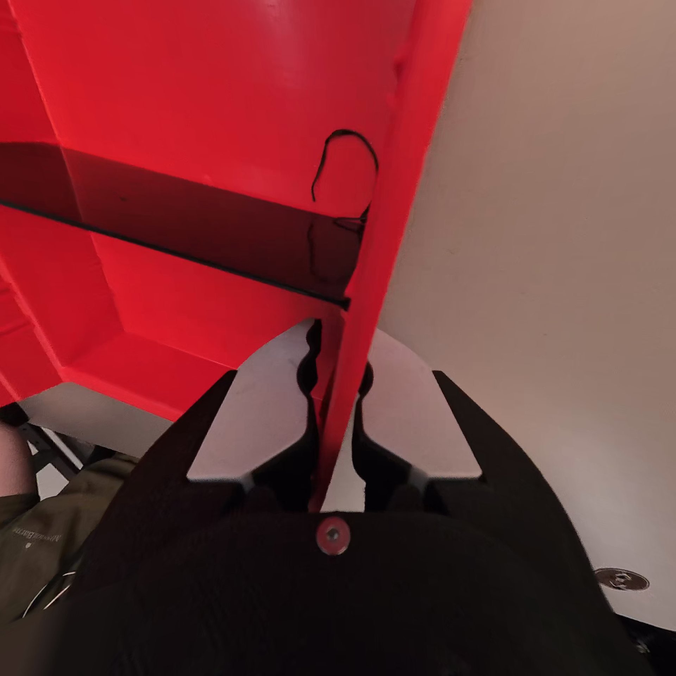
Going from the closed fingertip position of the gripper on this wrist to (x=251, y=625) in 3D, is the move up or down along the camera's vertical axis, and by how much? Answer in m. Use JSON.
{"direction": "down", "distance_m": 0.048}

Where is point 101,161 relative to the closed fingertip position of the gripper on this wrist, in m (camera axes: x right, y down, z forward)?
(-0.121, -0.085, 0.002)

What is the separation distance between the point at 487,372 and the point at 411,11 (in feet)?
0.52

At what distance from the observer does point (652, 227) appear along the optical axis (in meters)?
0.11

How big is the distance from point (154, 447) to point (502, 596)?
0.08 metres

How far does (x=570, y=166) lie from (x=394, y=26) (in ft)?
0.26

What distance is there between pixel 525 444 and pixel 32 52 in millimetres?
341

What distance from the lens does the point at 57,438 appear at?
4.966ft

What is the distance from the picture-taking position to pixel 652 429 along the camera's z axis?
0.15m

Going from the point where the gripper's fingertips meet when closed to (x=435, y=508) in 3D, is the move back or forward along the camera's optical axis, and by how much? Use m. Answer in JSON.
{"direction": "back", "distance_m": 0.084}

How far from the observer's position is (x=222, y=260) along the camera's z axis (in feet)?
0.29

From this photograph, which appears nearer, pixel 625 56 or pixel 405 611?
pixel 405 611

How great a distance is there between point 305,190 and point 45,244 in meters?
0.16

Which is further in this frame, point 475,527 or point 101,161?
point 101,161

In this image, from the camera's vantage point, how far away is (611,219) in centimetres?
11.1

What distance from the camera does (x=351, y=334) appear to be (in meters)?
0.07

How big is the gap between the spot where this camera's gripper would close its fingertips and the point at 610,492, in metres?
0.21

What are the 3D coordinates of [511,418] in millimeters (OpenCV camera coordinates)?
(108, 50, 177)

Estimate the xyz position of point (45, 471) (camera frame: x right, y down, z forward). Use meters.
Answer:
(-1.497, 0.683, 1.454)

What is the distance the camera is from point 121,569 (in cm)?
4.9

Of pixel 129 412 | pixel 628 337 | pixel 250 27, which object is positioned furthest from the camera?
pixel 129 412

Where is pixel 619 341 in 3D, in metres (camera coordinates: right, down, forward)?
(0.133, 0.002, 0.134)

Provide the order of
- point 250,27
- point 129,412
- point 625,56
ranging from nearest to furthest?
1. point 625,56
2. point 250,27
3. point 129,412

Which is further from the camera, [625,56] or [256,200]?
[256,200]

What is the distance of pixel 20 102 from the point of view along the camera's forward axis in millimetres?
140

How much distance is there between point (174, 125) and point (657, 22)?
0.18 meters

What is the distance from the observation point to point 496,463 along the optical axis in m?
0.07
